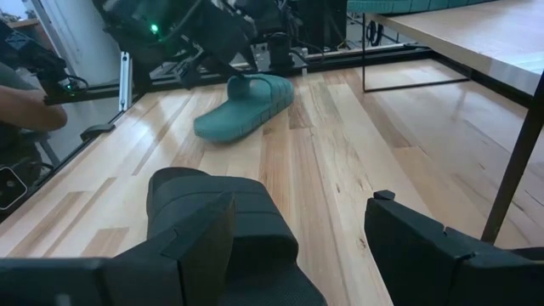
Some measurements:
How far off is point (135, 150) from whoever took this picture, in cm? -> roughly 45.8 centimetres
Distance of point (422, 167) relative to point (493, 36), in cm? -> roughly 15.3 centimetres
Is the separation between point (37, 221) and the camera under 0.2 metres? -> no
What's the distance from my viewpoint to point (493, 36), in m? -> roughly 0.232 metres
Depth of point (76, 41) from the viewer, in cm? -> roughly 248.9 centimetres
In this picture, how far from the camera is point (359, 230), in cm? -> roughly 26.3 centimetres
